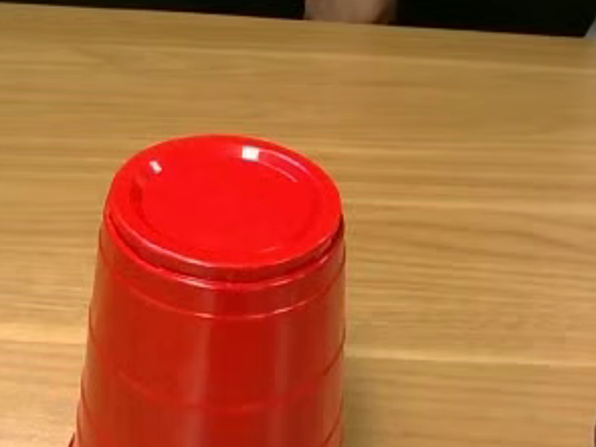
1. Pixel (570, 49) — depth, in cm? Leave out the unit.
61
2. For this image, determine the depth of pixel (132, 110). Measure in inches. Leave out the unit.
18
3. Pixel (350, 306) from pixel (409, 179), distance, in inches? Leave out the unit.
4
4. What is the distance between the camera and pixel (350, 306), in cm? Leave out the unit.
35
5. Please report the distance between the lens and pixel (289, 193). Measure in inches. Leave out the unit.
8
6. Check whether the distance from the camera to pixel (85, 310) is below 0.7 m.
Yes
